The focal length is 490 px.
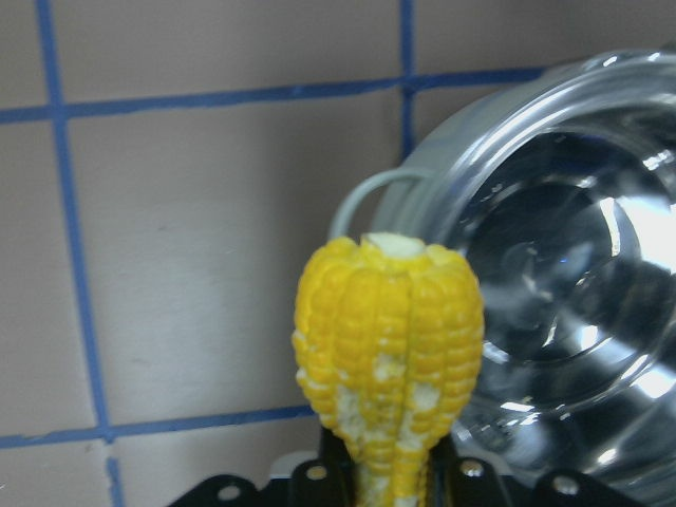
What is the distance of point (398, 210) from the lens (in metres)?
0.255

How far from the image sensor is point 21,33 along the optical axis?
0.326 m

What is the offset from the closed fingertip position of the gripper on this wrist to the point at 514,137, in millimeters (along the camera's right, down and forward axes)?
(67, -111, 65)

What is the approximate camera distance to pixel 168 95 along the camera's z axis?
0.338 metres

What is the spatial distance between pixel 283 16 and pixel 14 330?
298 mm

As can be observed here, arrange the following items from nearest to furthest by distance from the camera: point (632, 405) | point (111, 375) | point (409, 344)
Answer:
point (409, 344), point (632, 405), point (111, 375)

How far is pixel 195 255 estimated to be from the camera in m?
0.357

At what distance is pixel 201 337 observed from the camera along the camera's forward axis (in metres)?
0.368

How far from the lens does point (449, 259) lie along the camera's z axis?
0.131 m

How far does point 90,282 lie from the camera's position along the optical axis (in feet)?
1.169

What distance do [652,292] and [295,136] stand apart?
272mm

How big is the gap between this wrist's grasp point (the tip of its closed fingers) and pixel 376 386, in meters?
0.051

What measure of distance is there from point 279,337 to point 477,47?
0.254 m

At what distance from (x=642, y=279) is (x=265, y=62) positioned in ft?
0.992

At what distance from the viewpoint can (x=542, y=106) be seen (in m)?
0.223

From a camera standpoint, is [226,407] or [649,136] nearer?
[649,136]

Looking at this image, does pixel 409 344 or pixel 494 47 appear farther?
pixel 494 47

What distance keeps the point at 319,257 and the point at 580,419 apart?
0.955ft

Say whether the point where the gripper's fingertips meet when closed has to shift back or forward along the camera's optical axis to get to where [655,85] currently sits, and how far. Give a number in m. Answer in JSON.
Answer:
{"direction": "forward", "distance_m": 0.069}

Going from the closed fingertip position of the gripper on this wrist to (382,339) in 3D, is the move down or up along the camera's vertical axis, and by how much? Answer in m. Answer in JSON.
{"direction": "up", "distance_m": 0.038}

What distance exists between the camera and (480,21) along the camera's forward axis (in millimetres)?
341

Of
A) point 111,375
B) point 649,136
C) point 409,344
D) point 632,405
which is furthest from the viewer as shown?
point 111,375

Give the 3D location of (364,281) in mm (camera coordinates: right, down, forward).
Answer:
(6, 6, 119)

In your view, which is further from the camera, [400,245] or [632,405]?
[632,405]

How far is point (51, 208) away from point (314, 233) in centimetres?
18.6

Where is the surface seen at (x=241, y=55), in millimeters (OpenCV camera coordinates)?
(-68, -137, 336)

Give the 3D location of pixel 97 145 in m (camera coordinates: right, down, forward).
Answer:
(-0.169, -0.077, 0.340)
